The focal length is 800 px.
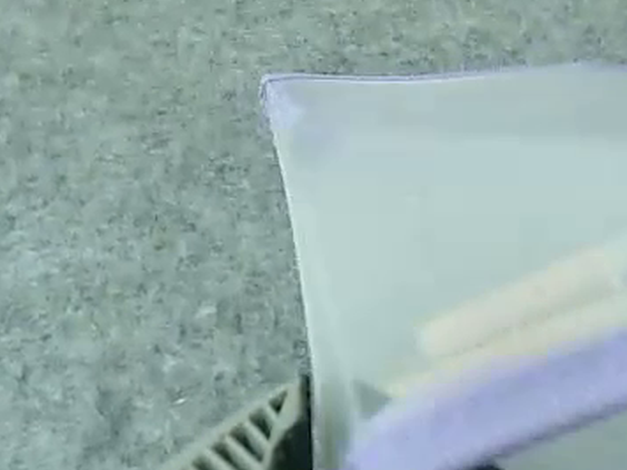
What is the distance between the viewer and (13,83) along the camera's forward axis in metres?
0.303

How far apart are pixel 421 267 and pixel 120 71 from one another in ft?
0.461

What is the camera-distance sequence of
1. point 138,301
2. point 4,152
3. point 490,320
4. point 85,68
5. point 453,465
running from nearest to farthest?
point 453,465
point 490,320
point 138,301
point 4,152
point 85,68

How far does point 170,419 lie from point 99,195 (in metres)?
0.086

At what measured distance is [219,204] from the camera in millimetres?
272

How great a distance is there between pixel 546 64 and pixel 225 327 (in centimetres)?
16.5

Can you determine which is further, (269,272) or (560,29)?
(560,29)

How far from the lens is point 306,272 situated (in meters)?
0.252

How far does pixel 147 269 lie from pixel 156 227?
0.054 ft

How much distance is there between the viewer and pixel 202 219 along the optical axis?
0.269 meters

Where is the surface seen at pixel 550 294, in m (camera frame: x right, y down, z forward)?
(0.071, 0.018, 0.233)

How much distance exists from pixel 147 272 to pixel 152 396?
1.68 inches

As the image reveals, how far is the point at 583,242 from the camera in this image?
246 mm

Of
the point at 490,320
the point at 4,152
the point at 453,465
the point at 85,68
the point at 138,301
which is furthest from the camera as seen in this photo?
the point at 85,68

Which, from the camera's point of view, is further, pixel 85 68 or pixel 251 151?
pixel 85 68

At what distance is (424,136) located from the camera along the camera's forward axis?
276 millimetres

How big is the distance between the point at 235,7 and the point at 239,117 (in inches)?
2.31

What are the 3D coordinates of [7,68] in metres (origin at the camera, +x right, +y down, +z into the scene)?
(-0.112, -0.061, 0.308)

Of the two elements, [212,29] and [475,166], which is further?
[212,29]

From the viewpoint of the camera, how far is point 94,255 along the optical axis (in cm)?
26.1

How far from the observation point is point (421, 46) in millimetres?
316

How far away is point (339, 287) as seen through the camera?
24.4 centimetres

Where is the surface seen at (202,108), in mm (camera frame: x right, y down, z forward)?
(-40, -46, 297)
